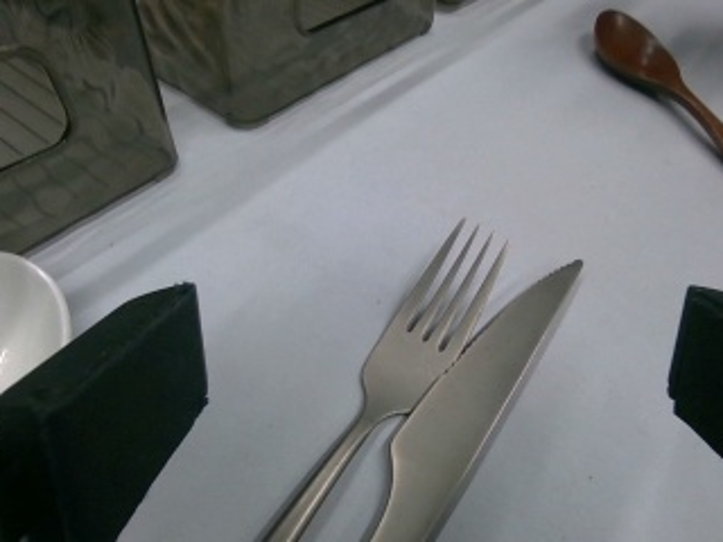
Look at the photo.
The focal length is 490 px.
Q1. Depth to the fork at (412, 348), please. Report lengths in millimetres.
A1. Around 149 millimetres

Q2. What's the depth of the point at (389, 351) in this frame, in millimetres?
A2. Around 148 millimetres

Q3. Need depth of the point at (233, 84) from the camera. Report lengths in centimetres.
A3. Around 19.9 centimetres

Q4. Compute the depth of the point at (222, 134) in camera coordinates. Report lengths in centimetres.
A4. Around 21.2 centimetres

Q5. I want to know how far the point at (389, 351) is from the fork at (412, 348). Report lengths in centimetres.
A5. Around 0.7 centimetres

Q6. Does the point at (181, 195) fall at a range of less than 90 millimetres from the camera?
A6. Nope

